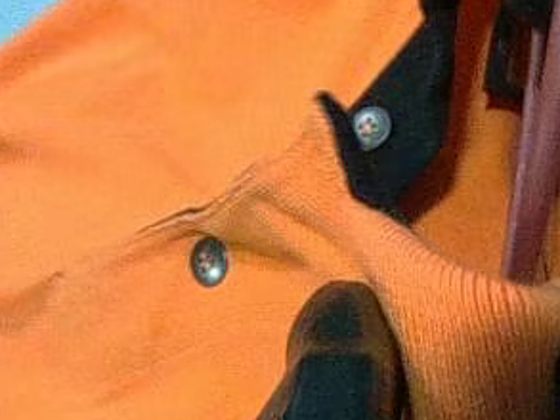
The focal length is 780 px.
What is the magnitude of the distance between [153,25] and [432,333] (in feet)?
0.77

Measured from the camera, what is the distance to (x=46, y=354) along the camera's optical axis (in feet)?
0.73

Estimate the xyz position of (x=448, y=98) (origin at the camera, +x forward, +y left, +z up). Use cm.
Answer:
(14.0, -3.0, 2.0)

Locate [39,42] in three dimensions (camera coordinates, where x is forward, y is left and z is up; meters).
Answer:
(0.340, 0.096, 0.067)

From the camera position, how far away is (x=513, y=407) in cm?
7.6

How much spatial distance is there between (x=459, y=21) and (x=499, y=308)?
83mm

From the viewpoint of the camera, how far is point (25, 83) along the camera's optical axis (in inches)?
13.17

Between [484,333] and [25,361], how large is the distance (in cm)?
18.2

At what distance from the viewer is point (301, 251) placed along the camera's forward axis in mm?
128

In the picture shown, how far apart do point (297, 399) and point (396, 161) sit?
0.08 metres

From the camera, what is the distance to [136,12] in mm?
301

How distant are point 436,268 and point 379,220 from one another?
1.8 centimetres

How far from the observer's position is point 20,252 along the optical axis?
0.892ft

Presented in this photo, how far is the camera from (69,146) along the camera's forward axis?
0.29 metres

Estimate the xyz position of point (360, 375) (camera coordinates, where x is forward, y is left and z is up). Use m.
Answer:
(0.070, -0.007, -0.015)

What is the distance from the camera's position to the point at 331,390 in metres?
0.07

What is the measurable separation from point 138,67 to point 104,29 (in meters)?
0.04

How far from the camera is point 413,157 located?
0.14 m
